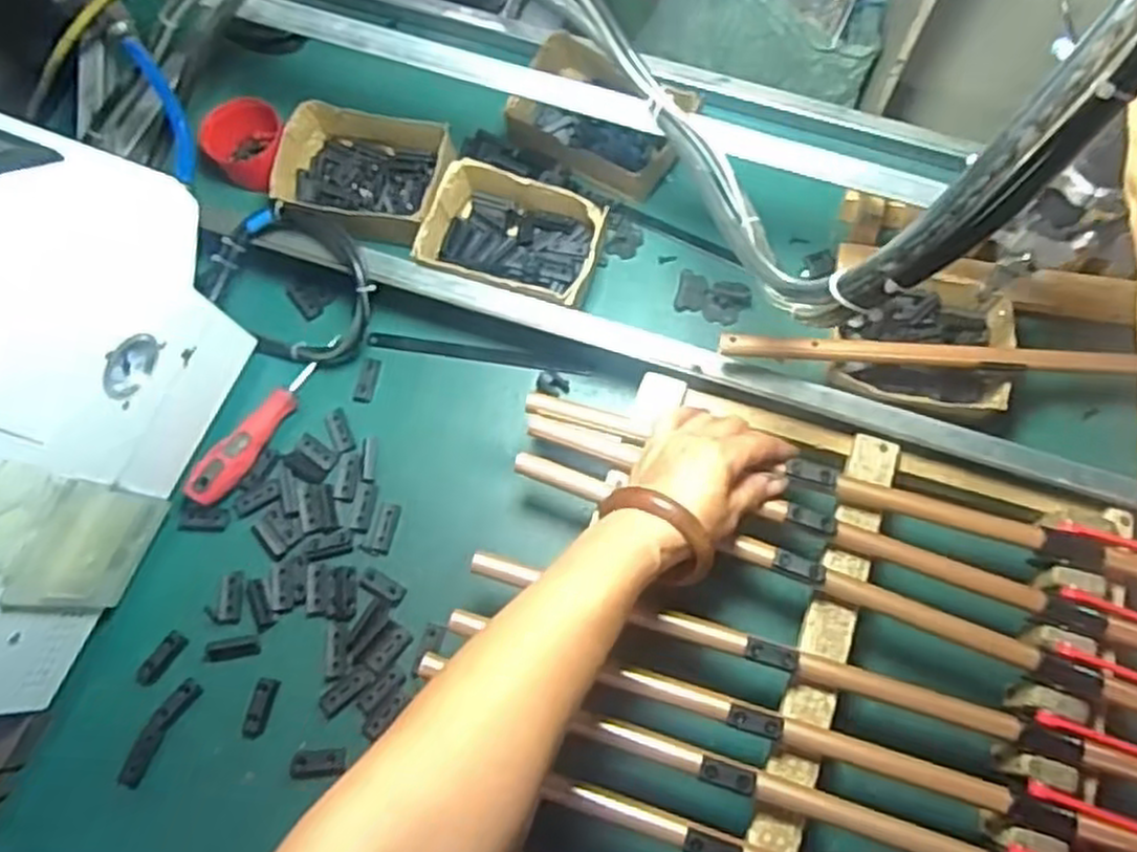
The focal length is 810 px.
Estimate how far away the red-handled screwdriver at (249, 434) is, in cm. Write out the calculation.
Opposite edges: (184, 499), (316, 366)
Real size parallel to the image plane ≈ 14.7 cm
Size in pixels = √((316 − 184)² + (499 − 366)²) = 187 px
Depth = focal length × real size ÷ size in pixels = 810 × 14.7 ÷ 187 = 63.7 cm
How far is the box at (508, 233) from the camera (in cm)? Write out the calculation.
Opposite edges: (430, 206), (598, 262)
Real size parallel to the image plane ≈ 14.7 cm
Size in pixels = √((598 − 430)² + (262 − 206)²) = 177 px
Depth = focal length × real size ÷ size in pixels = 810 × 14.7 ÷ 177 = 67.3 cm
